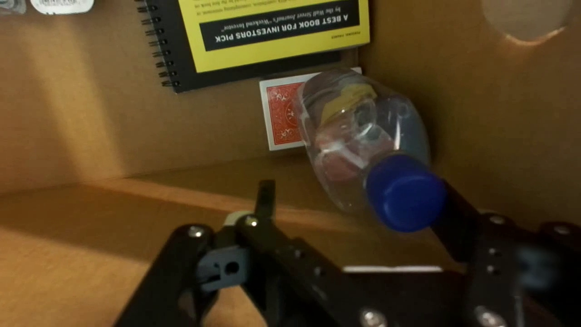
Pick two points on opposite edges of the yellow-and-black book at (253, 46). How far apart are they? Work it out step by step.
Actual span ~ 16.9 cm
Endpoints: (152, 46), (358, 46)
Span in pixels = 358 - 152 = 206 px
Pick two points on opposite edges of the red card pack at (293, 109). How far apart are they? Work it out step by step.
Actual span ~ 6.5 cm
Endpoints: (288, 76), (299, 146)
Span in pixels = sqrt((299 - 288)**2 + (146 - 76)**2) = 71 px
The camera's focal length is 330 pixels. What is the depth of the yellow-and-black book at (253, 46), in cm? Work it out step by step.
Depth = focal length * actual span / span in pixels = 330 * 16.9 / 206 = 27.1 cm
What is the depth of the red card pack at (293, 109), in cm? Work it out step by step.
Depth = focal length * actual span / span in pixels = 330 * 6.5 / 71 = 30.2 cm
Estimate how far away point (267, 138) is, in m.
0.319
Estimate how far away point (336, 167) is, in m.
0.183
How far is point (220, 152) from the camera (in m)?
0.321
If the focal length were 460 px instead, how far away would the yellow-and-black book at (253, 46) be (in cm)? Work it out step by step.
Depth = focal length * actual span / span in pixels = 460 * 16.9 / 206 = 37.7 cm
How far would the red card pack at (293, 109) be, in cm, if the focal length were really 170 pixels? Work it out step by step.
Depth = focal length * actual span / span in pixels = 170 * 6.5 / 71 = 15.6 cm
